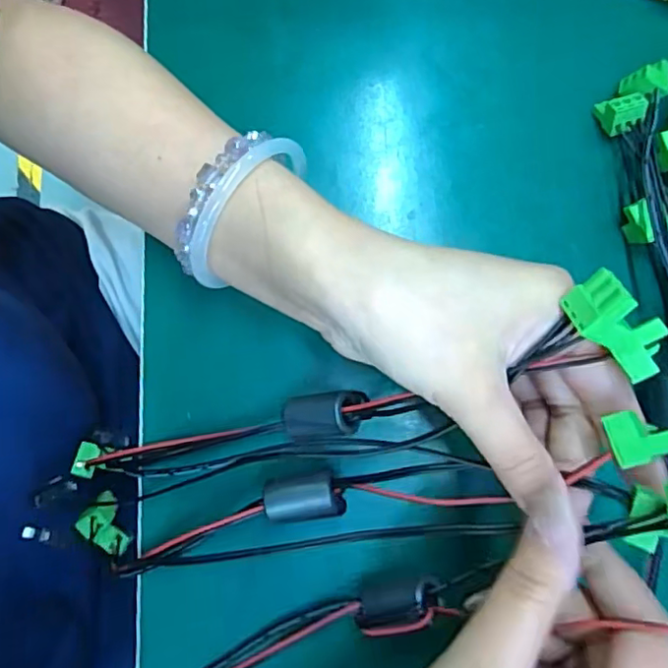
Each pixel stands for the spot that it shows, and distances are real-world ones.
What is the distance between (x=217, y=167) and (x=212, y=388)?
0.11m

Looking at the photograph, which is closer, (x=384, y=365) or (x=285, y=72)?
(x=384, y=365)

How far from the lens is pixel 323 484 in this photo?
24.5cm

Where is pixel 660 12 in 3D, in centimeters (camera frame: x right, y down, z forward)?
(16.5, -16.4, 28.1)

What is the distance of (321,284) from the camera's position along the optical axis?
18.9 centimetres

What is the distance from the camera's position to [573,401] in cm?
21.5

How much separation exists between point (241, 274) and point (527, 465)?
0.374 ft

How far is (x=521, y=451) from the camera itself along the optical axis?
19.4cm

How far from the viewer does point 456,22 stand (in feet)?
0.93

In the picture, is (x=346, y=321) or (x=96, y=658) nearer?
(x=346, y=321)

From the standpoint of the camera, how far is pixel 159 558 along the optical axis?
257 millimetres

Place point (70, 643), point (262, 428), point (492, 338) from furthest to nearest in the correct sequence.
point (70, 643), point (262, 428), point (492, 338)

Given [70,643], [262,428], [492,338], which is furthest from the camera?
[70,643]

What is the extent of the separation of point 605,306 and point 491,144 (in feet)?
0.43

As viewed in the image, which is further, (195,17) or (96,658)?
(96,658)

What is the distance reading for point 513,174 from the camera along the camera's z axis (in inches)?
11.04

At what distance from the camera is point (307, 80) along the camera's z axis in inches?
11.06

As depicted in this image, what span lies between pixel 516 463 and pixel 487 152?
0.503 ft

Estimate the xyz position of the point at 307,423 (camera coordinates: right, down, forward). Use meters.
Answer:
(-0.011, 0.033, 0.250)

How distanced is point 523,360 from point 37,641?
306mm

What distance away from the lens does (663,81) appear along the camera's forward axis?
0.856ft

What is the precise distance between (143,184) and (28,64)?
0.240 ft

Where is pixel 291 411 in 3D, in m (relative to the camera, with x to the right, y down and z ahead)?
(-0.018, 0.029, 0.257)
